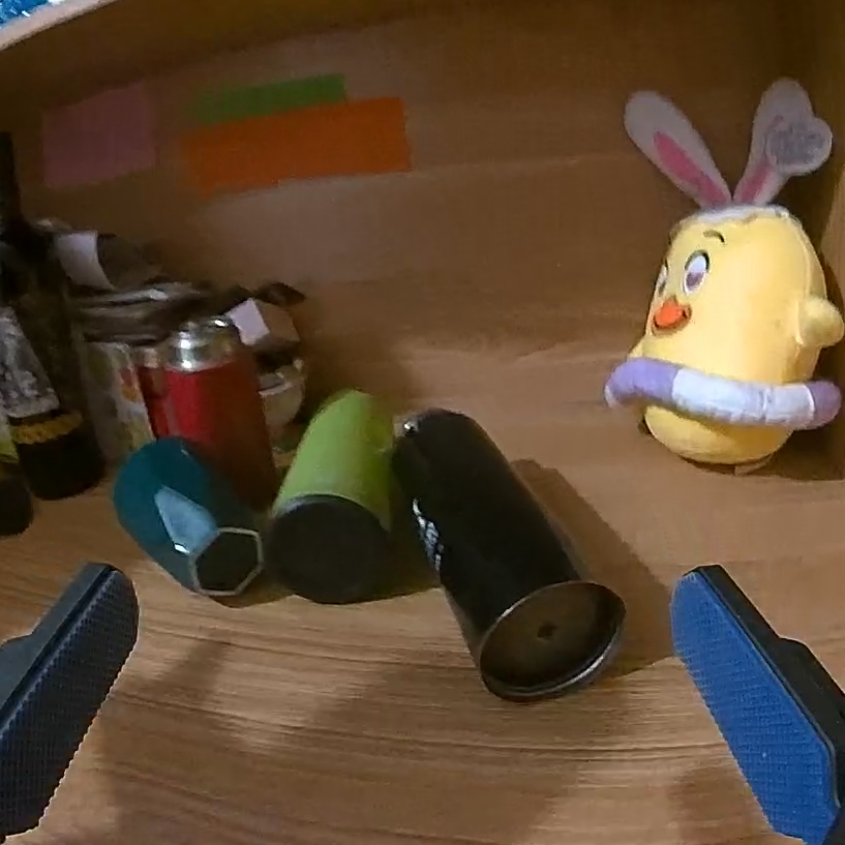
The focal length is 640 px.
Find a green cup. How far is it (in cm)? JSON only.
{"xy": [335, 508], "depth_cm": 30.1}
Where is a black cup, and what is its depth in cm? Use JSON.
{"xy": [542, 629], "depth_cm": 23.6}
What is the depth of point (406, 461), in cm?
35.8
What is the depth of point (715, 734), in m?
0.202
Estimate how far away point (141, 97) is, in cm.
51.8
